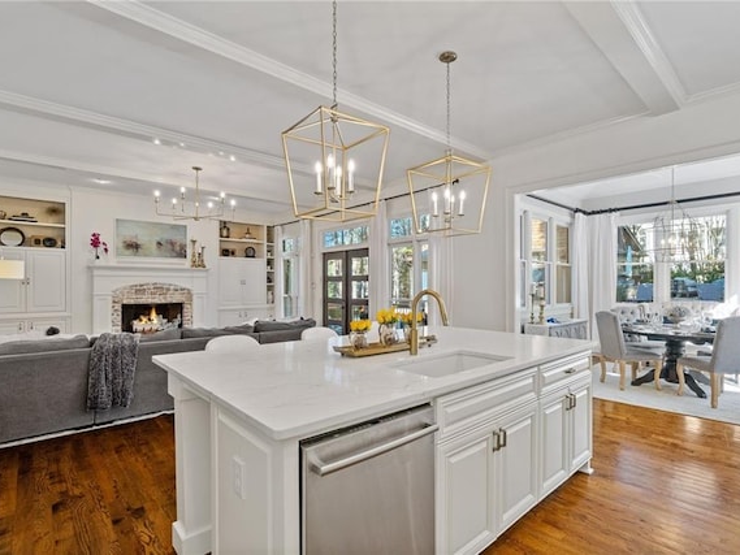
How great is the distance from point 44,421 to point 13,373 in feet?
1.60

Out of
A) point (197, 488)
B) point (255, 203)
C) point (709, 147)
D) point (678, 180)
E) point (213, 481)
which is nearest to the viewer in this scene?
point (213, 481)

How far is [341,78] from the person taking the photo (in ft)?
9.88

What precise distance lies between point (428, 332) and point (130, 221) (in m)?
6.35

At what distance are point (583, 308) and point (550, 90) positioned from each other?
4683mm

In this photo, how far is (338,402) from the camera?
142cm

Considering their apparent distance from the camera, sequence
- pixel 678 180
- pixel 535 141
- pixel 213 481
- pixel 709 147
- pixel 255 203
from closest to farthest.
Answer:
pixel 213 481
pixel 709 147
pixel 535 141
pixel 678 180
pixel 255 203

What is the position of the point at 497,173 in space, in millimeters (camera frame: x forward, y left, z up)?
(4989, -1599, 1305)

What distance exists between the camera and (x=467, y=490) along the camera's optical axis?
1.80 metres

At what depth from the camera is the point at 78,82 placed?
3.08 metres

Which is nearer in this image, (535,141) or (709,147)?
(709,147)

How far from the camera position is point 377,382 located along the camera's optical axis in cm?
170

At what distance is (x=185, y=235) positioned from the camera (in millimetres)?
7756

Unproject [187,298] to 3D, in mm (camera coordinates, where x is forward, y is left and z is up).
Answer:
(7643, 3492, -400)

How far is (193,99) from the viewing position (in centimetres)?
341

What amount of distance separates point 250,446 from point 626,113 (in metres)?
4.23

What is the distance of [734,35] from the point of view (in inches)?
100

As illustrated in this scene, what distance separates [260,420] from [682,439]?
383cm

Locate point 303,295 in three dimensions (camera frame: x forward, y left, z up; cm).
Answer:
(808, 134, -37)

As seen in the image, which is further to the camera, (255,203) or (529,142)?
(255,203)

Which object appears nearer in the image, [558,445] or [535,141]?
[558,445]

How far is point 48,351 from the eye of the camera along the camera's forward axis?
3349 millimetres

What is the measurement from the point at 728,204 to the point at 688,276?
119 centimetres
